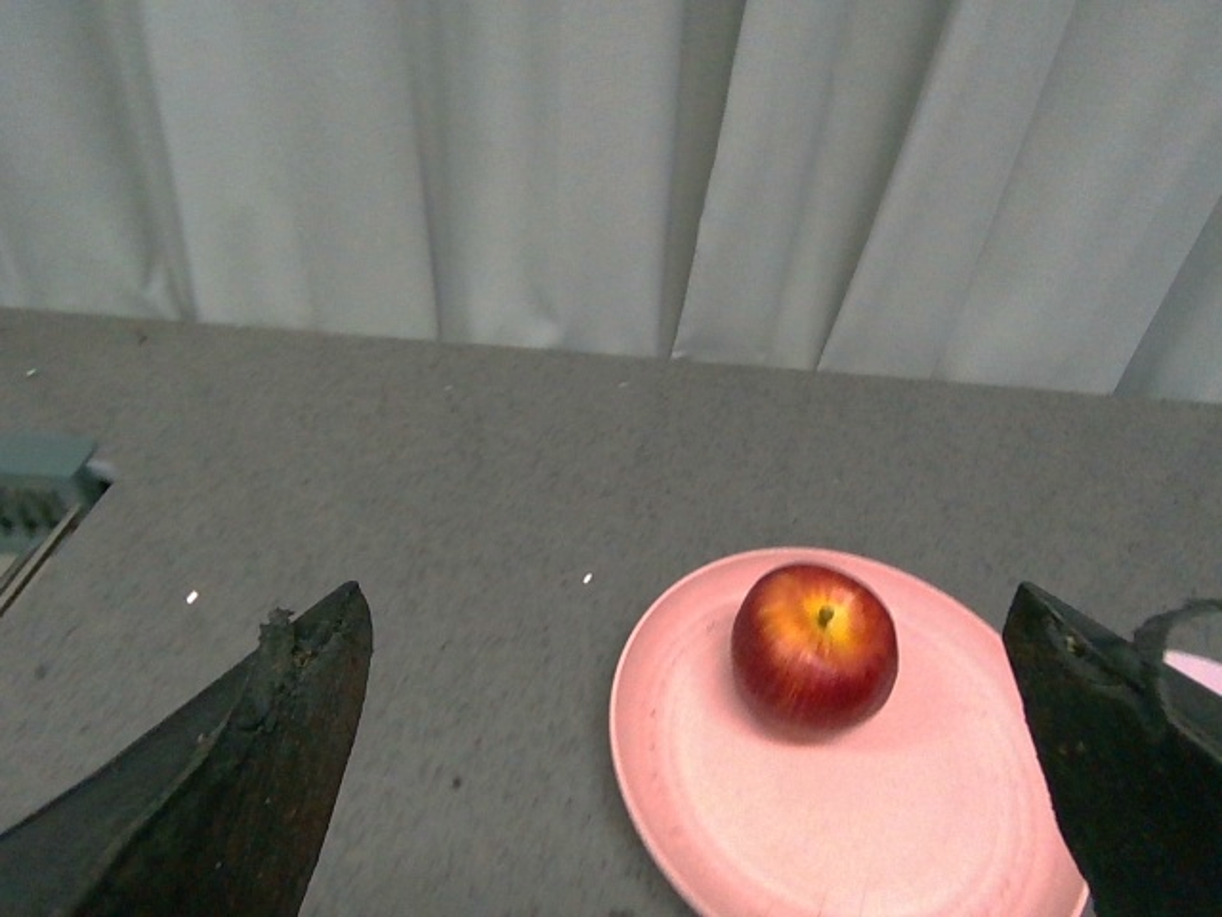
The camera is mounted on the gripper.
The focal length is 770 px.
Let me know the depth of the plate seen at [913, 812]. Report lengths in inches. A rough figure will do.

14

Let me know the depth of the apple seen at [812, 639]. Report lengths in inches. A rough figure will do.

14

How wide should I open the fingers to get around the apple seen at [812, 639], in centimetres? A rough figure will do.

7

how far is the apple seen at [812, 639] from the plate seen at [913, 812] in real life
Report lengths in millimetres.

99

